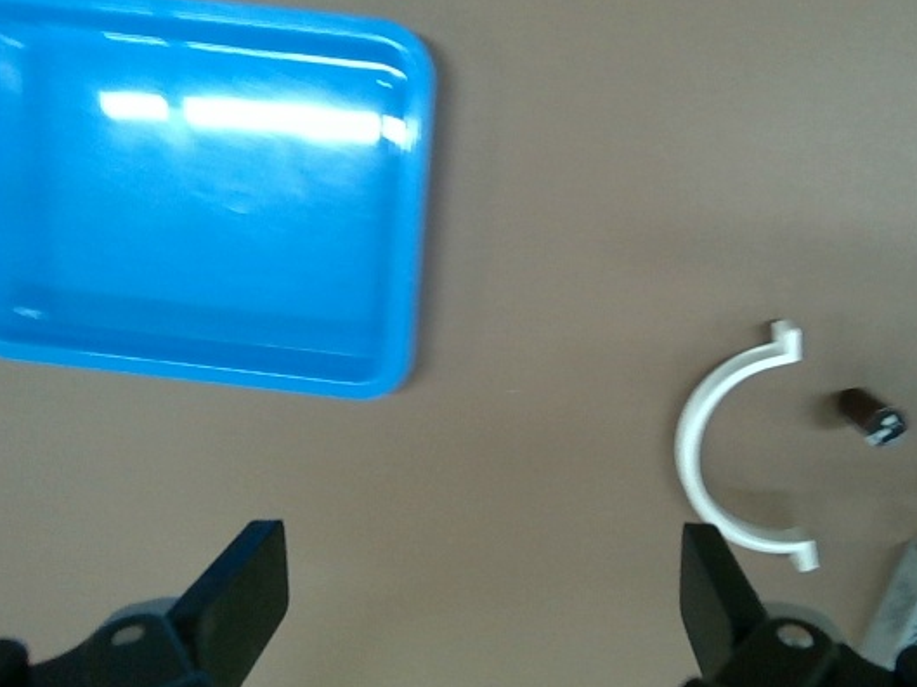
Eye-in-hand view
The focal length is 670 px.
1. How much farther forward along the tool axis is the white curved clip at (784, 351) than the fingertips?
32.7 centimetres
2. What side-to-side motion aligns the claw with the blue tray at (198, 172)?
22.8 centimetres left
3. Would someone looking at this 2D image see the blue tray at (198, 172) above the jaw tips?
yes
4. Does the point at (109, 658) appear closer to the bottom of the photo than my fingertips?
yes
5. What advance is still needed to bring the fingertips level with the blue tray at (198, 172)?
33.4 centimetres
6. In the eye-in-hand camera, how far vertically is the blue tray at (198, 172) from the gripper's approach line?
13.0 centimetres up
